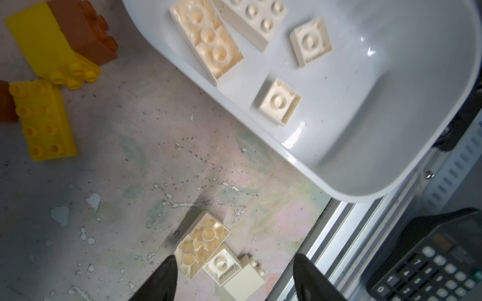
- Which way, left or right in the image, would the yellow brick located at <37, 96> be shoved if the cream-white lego located at <198, 22> were pushed straight into it?
- Left
- Tap the cream-white lego located at <198, 22> on its left side, camera view. Does the cream-white lego located at <198, 22> end up closer or farther, relative to the yellow brick located at <37, 96>?
- Farther
- Which has less clearance from the photo's top edge, the cream-white lego located at <198, 22> or the yellow brick located at <37, 96>?
- The cream-white lego
